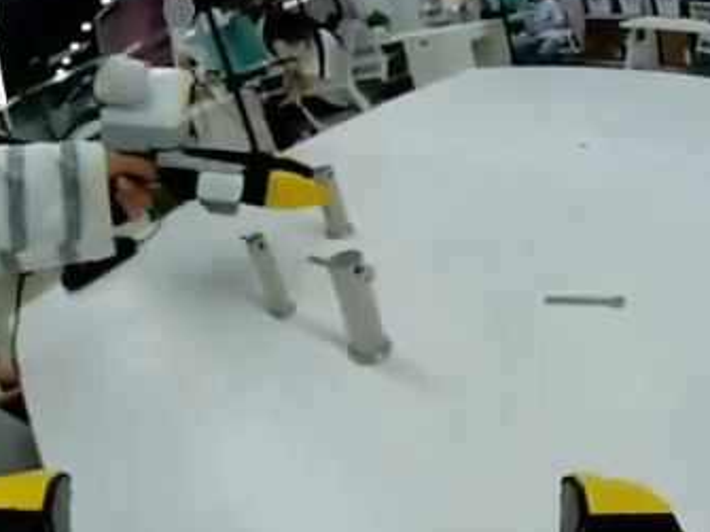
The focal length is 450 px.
Depth comparison of pixel (634, 117) and pixel (617, 494): the farther is pixel (634, 117).
Comparing pixel (361, 333) and pixel (310, 32), the smaller distance from the camera belongs to pixel (361, 333).
The camera sees pixel (64, 204) at a depth of 0.293 m.
Measured in 3D, the distance from pixel (361, 333) to pixel (310, 32) is 2.263 m.
